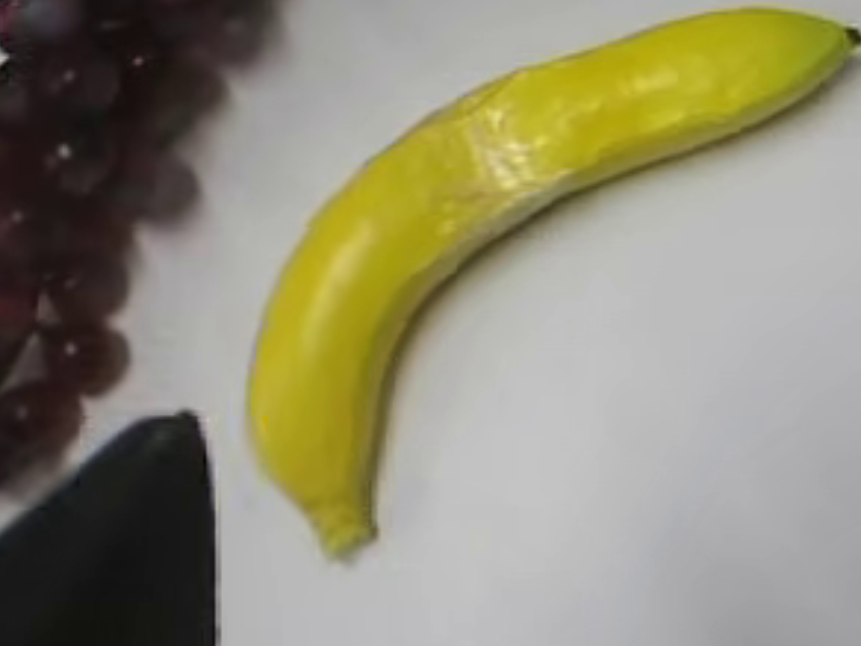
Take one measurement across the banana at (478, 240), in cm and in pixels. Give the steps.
True span ≈ 15.4 cm
Opposite edges: (260, 460), (703, 15)
Span in pixels = √((703 - 260)² + (460 - 15)²) = 628 px
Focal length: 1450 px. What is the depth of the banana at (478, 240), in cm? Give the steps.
Distance = focal length · true span / span in pixels = 1450 · 15.4 / 628 = 35.6 cm
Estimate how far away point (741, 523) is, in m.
0.351
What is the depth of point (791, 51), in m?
0.362
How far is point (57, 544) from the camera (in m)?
0.095
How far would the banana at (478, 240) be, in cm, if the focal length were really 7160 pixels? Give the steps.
Distance = focal length · true span / span in pixels = 7160 · 15.4 / 628 = 175.6 cm
